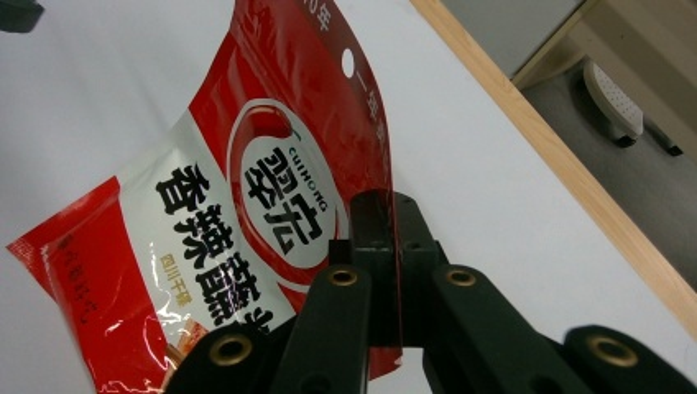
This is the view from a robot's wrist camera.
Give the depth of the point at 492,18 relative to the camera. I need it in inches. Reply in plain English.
The point at 492,18 sits 53 inches from the camera.
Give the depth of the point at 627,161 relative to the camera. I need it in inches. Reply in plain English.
The point at 627,161 sits 60 inches from the camera.
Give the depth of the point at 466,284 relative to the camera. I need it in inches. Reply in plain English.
The point at 466,284 sits 3 inches from the camera.
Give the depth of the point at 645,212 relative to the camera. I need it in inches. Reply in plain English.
The point at 645,212 sits 55 inches from the camera.
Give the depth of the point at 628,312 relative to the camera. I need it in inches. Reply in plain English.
The point at 628,312 sits 12 inches from the camera.
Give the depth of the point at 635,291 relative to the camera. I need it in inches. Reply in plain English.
The point at 635,291 sits 13 inches from the camera.
